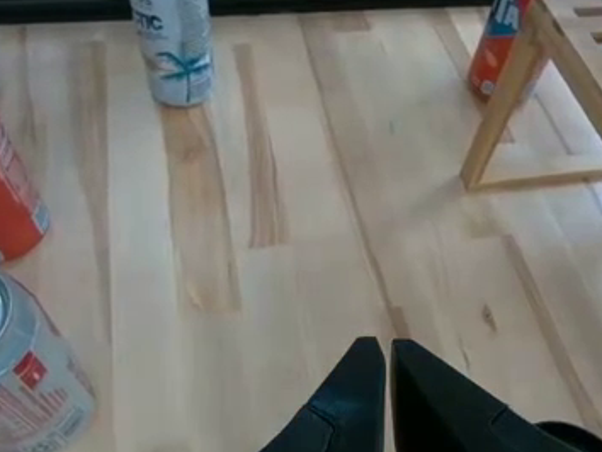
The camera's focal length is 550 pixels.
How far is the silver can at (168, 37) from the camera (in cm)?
42.6
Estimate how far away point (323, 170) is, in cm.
46.1
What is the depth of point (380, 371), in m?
0.089
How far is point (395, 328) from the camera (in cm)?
39.1
